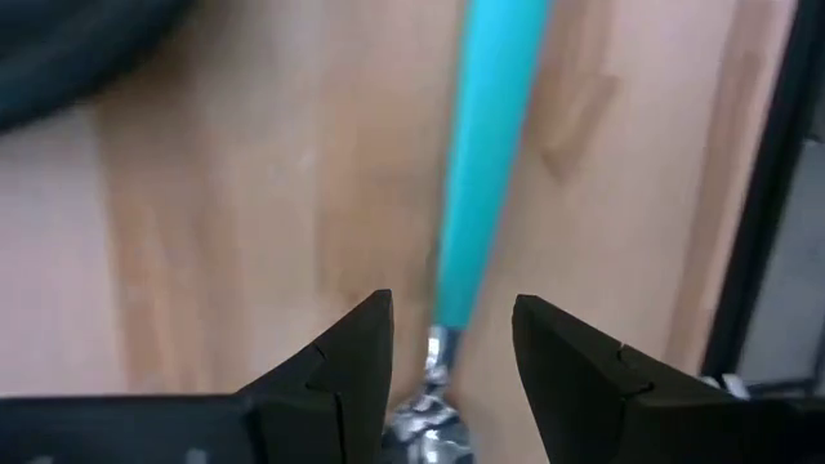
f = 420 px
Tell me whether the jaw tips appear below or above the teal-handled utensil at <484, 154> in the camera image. Below
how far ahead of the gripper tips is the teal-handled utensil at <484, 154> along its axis 0.5 inches
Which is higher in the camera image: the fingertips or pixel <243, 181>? Pixel <243, 181>
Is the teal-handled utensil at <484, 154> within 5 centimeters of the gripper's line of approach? Yes
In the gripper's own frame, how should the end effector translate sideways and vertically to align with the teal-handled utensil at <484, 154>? Right: 0.3 inches and up: 1.5 inches
